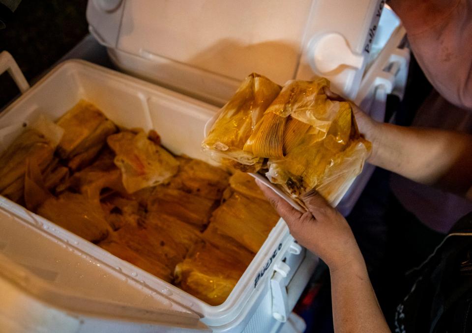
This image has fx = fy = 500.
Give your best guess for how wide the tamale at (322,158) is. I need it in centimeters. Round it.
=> approx. 7 cm
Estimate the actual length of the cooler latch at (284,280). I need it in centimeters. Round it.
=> approx. 11 cm
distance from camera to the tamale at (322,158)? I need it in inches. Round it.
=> approx. 22 in
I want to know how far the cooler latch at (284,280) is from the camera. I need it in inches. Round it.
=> approx. 27 in
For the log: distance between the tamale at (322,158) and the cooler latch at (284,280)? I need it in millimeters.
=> approx. 220 mm
